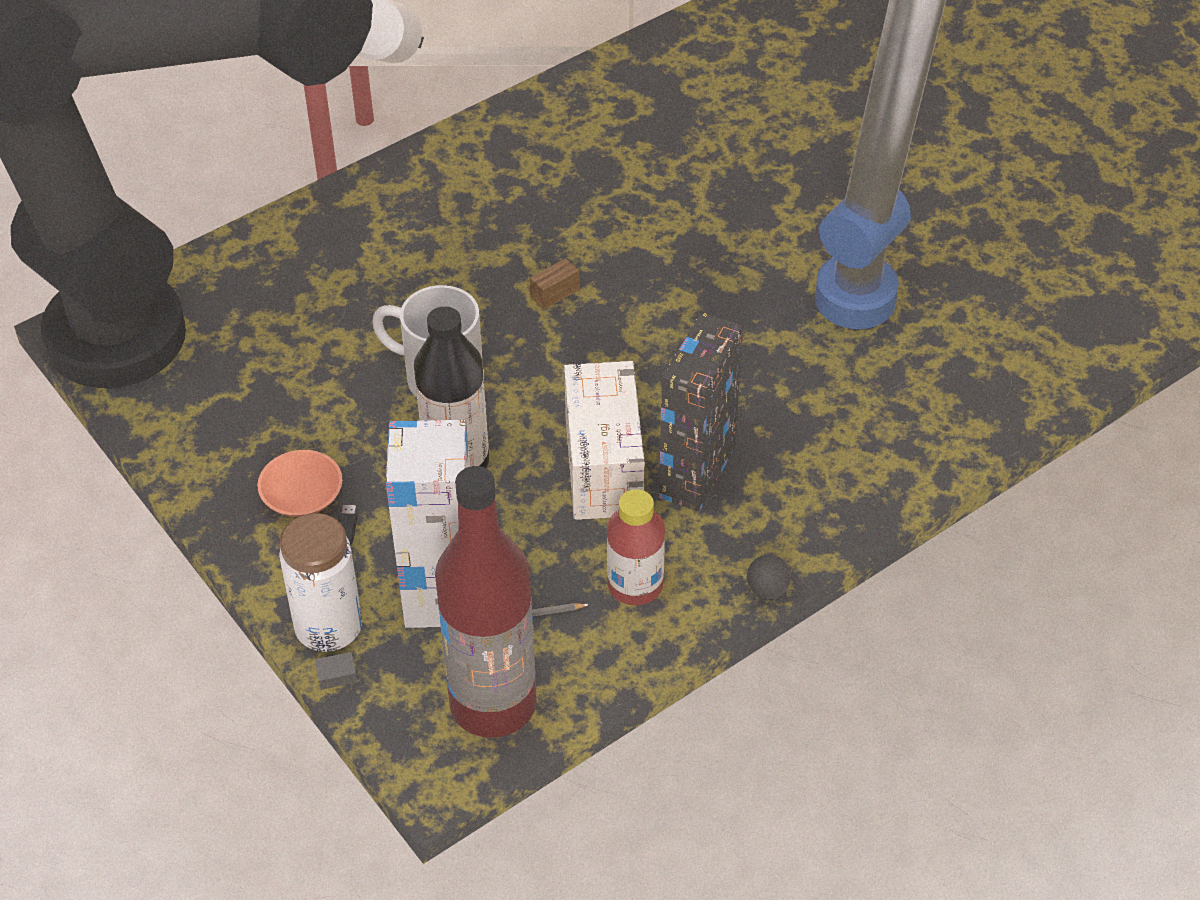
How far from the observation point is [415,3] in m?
2.69

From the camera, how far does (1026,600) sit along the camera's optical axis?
2640 millimetres

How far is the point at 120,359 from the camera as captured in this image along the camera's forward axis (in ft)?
6.70

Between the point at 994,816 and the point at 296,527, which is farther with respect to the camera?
the point at 994,816

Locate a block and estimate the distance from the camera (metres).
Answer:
(336, 670), 1.829 metres

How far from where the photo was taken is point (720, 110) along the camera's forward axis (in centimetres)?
232.5

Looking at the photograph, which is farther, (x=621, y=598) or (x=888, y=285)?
(x=888, y=285)

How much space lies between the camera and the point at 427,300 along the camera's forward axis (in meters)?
2.03

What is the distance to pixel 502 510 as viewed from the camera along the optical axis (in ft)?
6.43

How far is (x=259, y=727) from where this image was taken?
252.6 cm

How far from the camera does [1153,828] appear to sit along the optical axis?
2.43 m

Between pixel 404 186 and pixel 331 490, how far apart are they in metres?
0.43

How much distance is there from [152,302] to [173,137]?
1255 millimetres

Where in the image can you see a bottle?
(452,380)

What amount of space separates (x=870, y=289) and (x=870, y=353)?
0.209ft

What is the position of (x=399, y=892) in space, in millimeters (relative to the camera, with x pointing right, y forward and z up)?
(-228, 2382, -502)

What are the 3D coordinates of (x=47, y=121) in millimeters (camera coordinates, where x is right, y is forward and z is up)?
(-480, 1822, 285)

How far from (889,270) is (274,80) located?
1.49 metres

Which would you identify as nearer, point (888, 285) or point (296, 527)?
point (296, 527)
